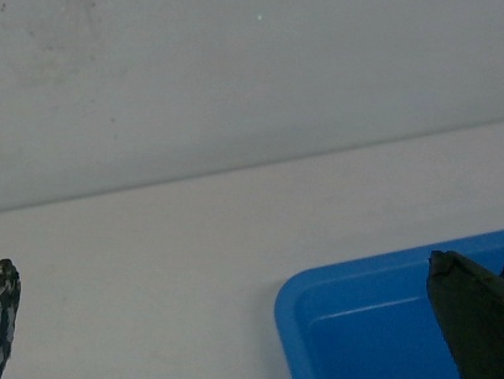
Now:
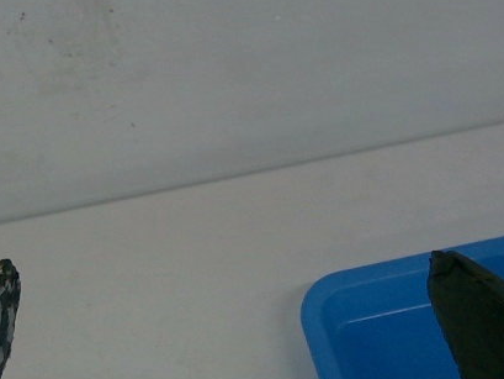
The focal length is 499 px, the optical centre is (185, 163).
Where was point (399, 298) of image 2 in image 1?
[370, 295]
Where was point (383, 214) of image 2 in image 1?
[357, 213]
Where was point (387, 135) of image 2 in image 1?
[363, 136]
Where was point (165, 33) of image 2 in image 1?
[147, 29]
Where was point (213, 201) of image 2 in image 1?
[191, 198]
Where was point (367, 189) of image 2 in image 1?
[342, 188]
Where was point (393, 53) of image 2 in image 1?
[371, 56]
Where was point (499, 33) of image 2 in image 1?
[473, 40]
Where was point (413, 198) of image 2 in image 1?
[386, 198]
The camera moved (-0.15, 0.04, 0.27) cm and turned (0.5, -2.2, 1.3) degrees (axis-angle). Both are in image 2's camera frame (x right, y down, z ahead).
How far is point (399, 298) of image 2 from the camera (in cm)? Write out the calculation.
Match in image 1: (370, 295)
Lens distortion: small
Corrected for the turn = (370, 295) rotated by (-0.5, 2.2, -1.3) degrees = (396, 297)
Disparity in x = 396 - 399 = -3 px, too small to triangulate
Estimated depth: about 34.2 cm
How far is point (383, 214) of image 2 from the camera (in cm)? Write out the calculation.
Match in image 1: (357, 213)
Lens distortion: small
Corrected for the turn = (357, 213) rotated by (-0.5, 2.2, -1.3) degrees = (380, 214)
Disparity in x = 380 - 383 = -3 px, too small to triangulate
Estimated depth: about 41.8 cm
